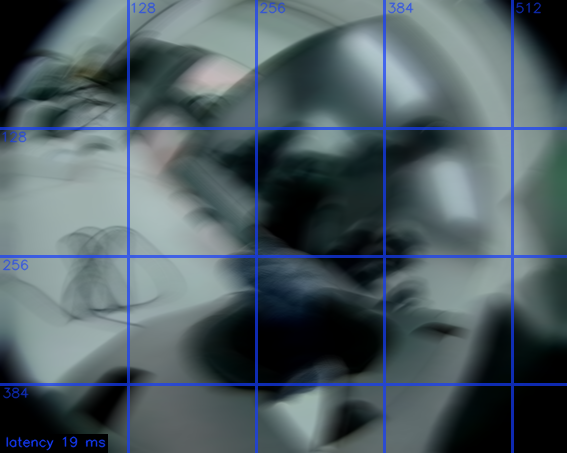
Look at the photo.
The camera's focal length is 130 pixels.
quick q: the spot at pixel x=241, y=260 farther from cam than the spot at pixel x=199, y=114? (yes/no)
No.
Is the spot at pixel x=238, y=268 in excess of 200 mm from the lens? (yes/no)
No.
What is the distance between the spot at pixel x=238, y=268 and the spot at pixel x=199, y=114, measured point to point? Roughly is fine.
~730 mm.
